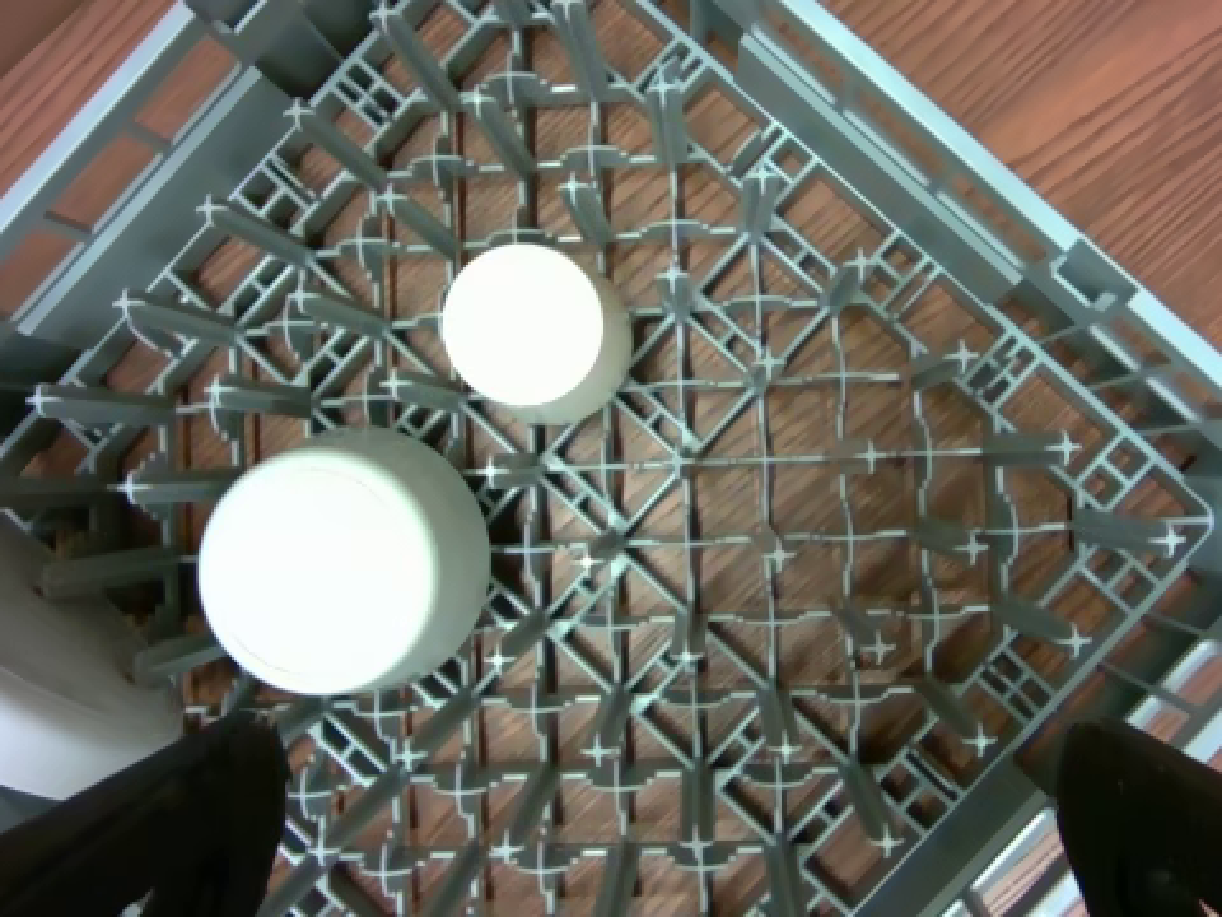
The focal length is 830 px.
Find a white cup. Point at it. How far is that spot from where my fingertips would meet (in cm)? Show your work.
Where the fingertips would meet: pixel (668, 759), depth ≈ 9.5 cm
White cup: pixel (347, 543), depth ≈ 32.8 cm
Forward = object depth - fingertip depth = 32.8 - 9.5 = 23.3 cm
Right of the fingertips ≈ -12.8 cm
Down from the fingertips ≈ 0.0 cm
Distance = sqrt(forward^2 + right^2 + down^2) = sqrt(23.3^2 + (-12.8)^2 + 0.0^2) = 26.6 cm
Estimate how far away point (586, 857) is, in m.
0.407
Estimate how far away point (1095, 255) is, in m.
0.306
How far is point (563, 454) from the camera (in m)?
0.408
